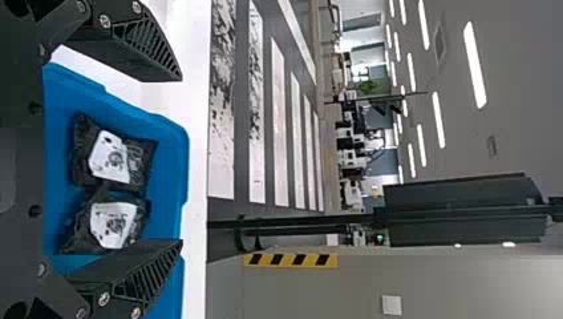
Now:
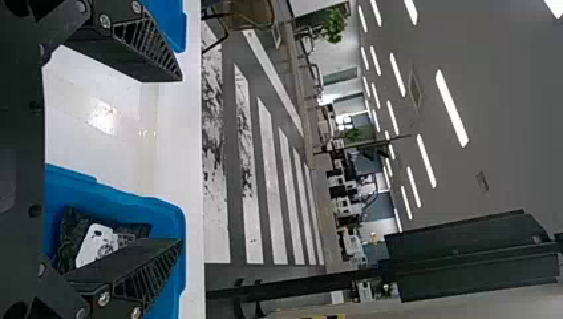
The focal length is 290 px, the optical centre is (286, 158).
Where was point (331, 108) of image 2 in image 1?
[348, 56]
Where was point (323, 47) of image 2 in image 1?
out of view
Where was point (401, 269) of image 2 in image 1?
[395, 217]
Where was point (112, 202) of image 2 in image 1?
[120, 113]
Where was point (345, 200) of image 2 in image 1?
[351, 152]
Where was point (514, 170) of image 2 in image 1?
[527, 136]
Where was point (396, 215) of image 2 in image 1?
[400, 172]
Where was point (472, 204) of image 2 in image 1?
[477, 166]
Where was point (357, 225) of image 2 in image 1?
[360, 178]
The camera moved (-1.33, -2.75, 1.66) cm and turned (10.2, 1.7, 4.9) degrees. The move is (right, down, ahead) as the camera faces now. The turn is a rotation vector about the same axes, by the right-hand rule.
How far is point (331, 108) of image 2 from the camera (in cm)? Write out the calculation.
In image 1: (348, 56)
Lens distortion: small
With the camera's turn undone = (348, 56) rotated by (-10.2, -1.7, -4.9) degrees = (330, 107)
Shift in x = 330 − 331 = -1 px, too small to triangulate
Depth by eye ≈ 748.6 cm
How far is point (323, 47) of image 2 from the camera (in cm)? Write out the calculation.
In image 1: out of view, so can't triangulate
Depth by eye ≈ 726.1 cm
